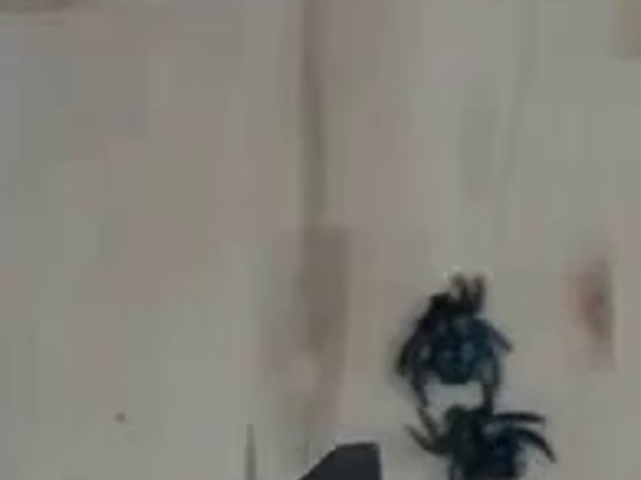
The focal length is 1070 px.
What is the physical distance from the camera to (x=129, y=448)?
254 mm

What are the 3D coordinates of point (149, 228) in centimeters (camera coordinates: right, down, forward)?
(-4.2, -0.2, 27.5)

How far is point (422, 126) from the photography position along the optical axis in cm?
27.7

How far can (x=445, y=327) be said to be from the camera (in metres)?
0.254

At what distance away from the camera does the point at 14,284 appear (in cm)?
27.3

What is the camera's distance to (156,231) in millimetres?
274

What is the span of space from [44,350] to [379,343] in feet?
0.267

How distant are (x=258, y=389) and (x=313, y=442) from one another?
0.062 feet

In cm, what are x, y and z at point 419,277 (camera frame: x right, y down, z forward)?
(2.5, 0.9, 26.1)

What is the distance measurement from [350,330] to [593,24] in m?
0.105

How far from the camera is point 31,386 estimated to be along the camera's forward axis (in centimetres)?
26.3

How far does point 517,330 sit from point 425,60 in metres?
0.077

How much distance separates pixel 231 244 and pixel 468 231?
5.9cm

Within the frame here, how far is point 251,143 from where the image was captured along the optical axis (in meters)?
0.280

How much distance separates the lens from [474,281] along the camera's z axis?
259 mm

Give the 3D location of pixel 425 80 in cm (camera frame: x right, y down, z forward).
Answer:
(2.8, -4.1, 28.1)

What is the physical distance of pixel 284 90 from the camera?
0.285 meters

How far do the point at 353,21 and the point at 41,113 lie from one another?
8.5 cm
